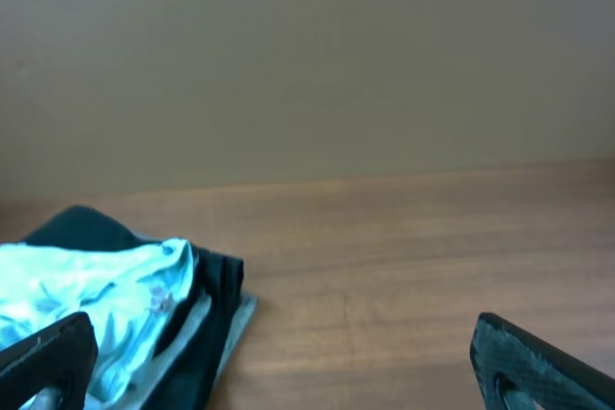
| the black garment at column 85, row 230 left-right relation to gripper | left |
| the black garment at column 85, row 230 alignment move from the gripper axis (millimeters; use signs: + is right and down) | -230, 158 |
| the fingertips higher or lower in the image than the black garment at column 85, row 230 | lower |
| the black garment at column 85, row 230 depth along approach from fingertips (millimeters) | 307 |
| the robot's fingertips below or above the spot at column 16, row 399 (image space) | above |
